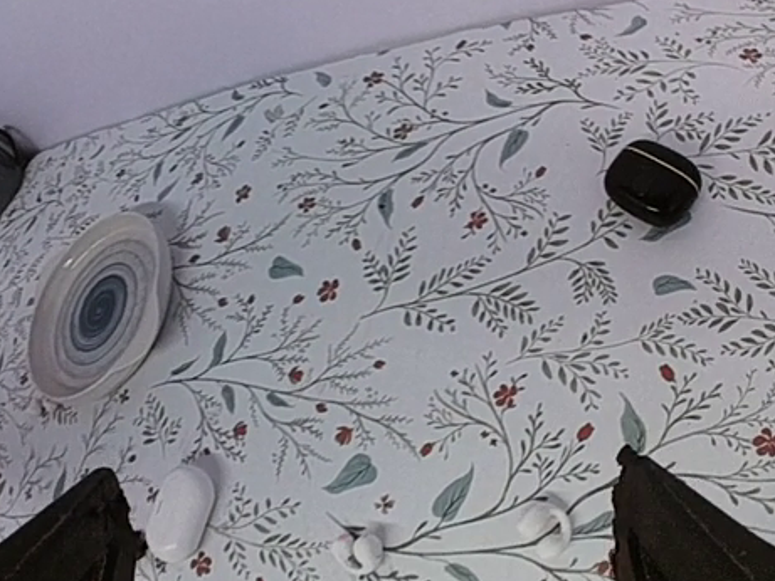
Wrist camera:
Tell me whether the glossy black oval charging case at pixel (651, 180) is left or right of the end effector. right
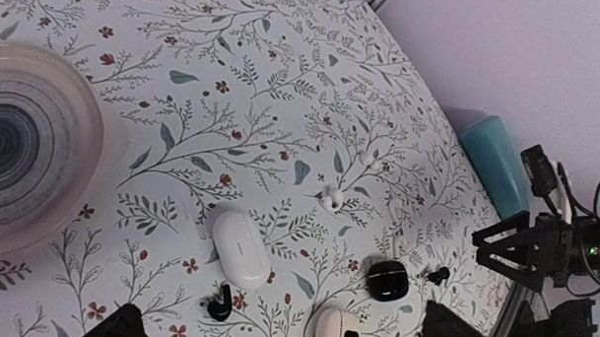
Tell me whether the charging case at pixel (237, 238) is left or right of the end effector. left
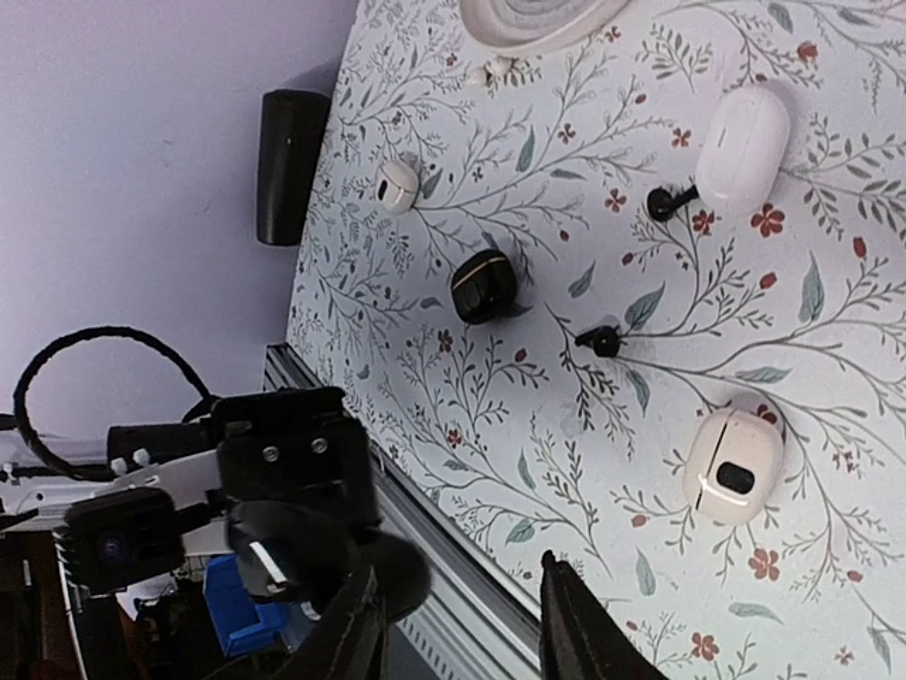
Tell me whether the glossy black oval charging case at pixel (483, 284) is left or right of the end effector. right
